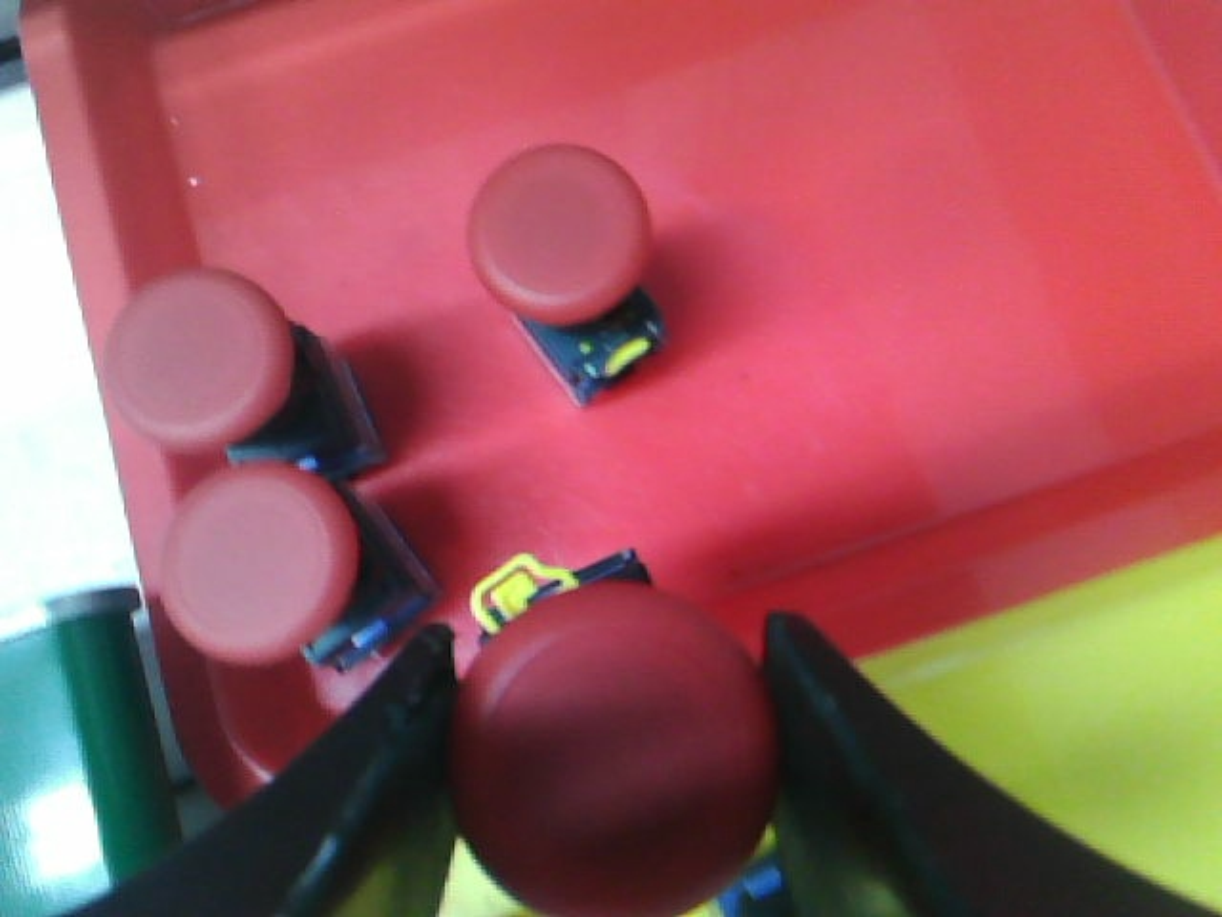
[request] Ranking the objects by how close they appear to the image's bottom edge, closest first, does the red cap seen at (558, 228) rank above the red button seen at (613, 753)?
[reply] No
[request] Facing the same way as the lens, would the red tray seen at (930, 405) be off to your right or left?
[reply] Right
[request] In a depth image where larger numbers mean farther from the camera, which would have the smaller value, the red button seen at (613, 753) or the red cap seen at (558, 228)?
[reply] The red button
